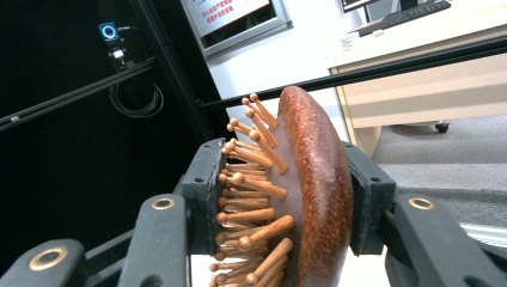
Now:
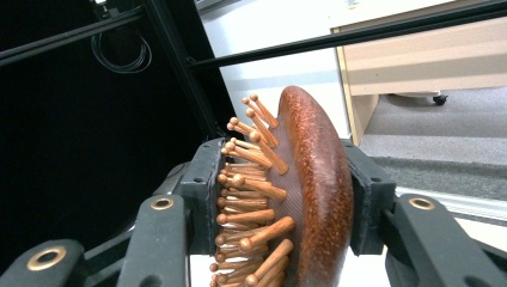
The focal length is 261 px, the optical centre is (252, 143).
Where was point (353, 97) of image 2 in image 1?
[355, 129]
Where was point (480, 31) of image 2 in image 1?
[468, 66]
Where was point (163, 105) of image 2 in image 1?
[174, 145]
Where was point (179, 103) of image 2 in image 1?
[189, 142]
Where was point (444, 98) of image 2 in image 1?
[446, 126]
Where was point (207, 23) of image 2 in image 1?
[213, 67]
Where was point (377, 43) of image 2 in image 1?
[373, 80]
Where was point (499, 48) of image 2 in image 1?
[488, 80]
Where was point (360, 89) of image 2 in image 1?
[362, 121]
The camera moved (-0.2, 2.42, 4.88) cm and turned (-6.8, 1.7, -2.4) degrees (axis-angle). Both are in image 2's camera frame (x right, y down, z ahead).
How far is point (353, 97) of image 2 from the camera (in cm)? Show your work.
Match in image 1: (355, 129)
Lens distortion: small
With the camera's turn undone = (355, 129) rotated by (6.8, -1.7, 2.4) degrees = (349, 102)
Parallax in y = 102 − 97 = 5 px, too small to triangulate
Estimated depth ≈ 134.3 cm
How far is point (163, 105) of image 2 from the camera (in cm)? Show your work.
Match in image 1: (174, 145)
Lens distortion: small
With the camera's turn undone = (174, 145) rotated by (6.8, -1.7, 2.4) degrees = (166, 110)
Parallax in y = 110 − 105 = 5 px, too small to triangulate
Estimated depth ≈ 144.6 cm
